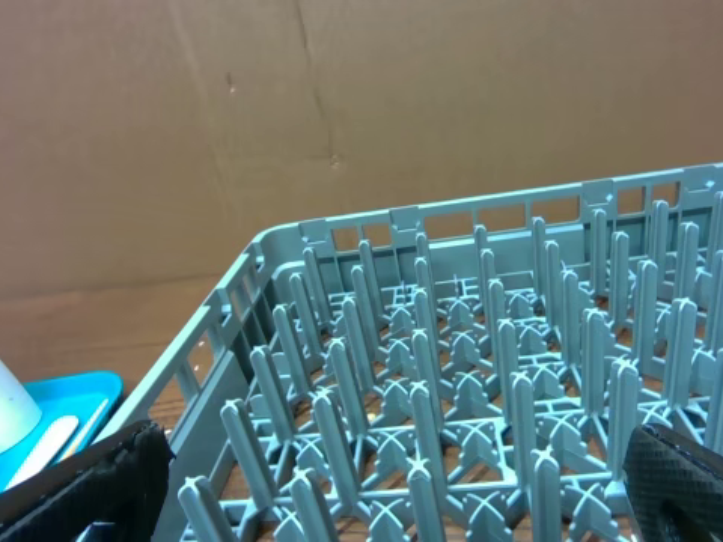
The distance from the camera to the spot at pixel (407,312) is 45.6 centimetres.
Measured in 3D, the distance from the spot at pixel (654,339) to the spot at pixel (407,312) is 20.6 centimetres.
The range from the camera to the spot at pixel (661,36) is 47.9 centimetres.
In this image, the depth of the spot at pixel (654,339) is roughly 34.6 centimetres.
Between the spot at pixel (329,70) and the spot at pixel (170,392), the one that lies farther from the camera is the spot at pixel (329,70).
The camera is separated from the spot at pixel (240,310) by 42.5 centimetres.
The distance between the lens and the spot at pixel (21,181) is 68.4 centimetres.
